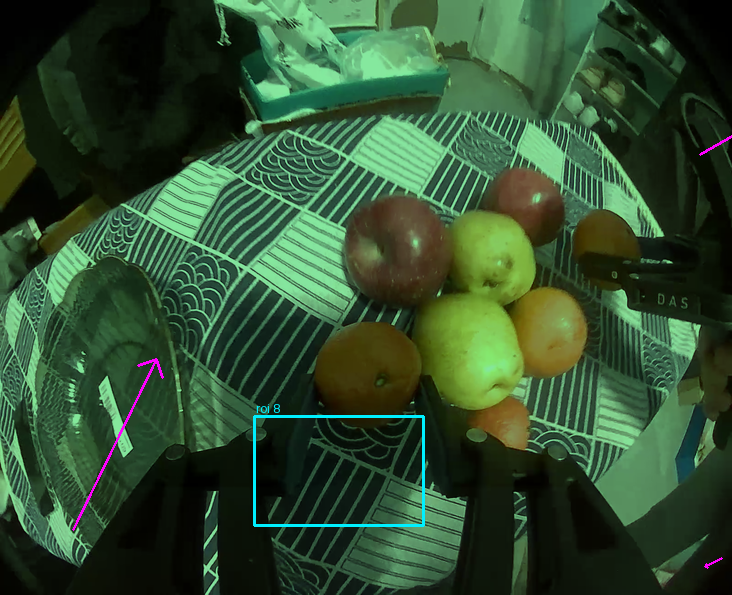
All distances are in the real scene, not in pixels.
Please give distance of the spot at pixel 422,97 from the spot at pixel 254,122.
301 millimetres

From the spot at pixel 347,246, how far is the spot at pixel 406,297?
50 millimetres

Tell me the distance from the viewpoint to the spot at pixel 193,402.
159 millimetres

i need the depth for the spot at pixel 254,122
345 millimetres

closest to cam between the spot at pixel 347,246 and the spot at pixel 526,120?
the spot at pixel 347,246

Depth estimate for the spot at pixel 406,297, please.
160 millimetres

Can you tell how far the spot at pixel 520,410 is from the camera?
140 millimetres

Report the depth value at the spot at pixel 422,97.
402 millimetres

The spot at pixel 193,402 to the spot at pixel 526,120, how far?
485 millimetres

